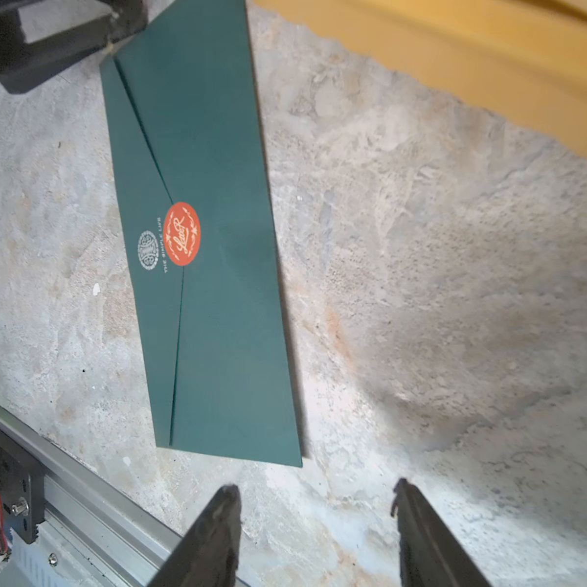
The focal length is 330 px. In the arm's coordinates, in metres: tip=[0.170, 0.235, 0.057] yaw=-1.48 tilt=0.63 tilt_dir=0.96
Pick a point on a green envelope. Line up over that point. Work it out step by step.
Green envelope: pixel (180, 99)
Going straight down, the gripper lands at: (373, 433)
Error right in the image ≈ -0.107 m
Error up in the image ≈ 0.148 m
Image right, in the arm's axes = (cos(yaw), sin(yaw)) = (cos(-1.48), sin(-1.48)) = (0.091, -0.996)
Image up, in the arm's axes = (-sin(yaw), cos(yaw)) = (0.996, 0.091)
Move = error right × image right + error up × image up = -0.107 × (0.091, -0.996) + 0.148 × (0.996, 0.091) = (0.138, 0.120) m
New position = tip + move = (0.170, 0.235) + (0.138, 0.120) = (0.308, 0.355) m
Length of the move = √(0.138² + 0.120²) = 0.183 m
Lined up before moving (within 0.02 m)? 0.183 ≥ 0.02, so no
